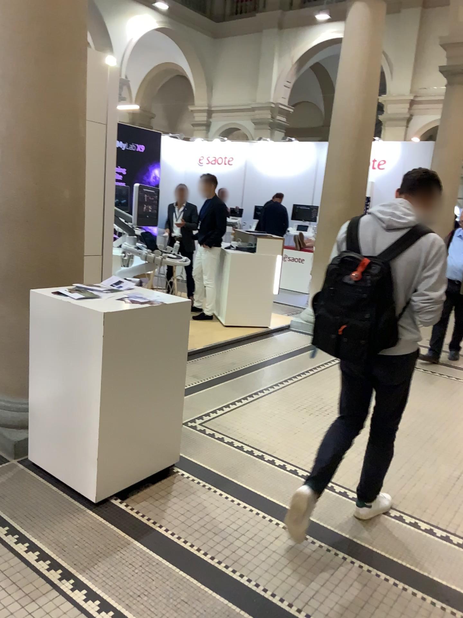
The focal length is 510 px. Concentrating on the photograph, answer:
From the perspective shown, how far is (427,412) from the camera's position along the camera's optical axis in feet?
13.6

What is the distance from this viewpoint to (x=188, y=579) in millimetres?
2119

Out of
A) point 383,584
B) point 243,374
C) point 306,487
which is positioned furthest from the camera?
point 243,374

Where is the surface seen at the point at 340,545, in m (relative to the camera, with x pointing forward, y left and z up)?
(2.41, -0.50, -1.12)

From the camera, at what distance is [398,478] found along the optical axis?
312 cm

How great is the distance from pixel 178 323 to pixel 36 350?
0.76 metres

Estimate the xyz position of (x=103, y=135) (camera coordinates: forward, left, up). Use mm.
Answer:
(3924, 985, 1314)

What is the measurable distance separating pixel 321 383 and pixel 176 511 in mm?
2271

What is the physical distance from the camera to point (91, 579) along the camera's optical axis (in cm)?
206

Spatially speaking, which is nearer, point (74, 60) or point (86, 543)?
point (86, 543)

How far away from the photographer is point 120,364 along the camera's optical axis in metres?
2.50

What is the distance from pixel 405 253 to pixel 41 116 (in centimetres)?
205

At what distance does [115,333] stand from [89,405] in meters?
0.38

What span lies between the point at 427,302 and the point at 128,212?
10.2ft

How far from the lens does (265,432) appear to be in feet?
11.7

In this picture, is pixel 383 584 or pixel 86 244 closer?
pixel 383 584

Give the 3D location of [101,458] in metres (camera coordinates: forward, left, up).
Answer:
(2.52, 0.64, -0.74)

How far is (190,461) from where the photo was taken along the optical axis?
306cm

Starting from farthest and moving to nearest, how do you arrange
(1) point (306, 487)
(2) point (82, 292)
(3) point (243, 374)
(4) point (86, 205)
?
(3) point (243, 374) > (4) point (86, 205) > (2) point (82, 292) > (1) point (306, 487)

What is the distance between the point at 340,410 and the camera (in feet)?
8.25

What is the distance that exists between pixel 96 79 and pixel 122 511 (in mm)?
2628

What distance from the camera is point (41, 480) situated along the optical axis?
274cm
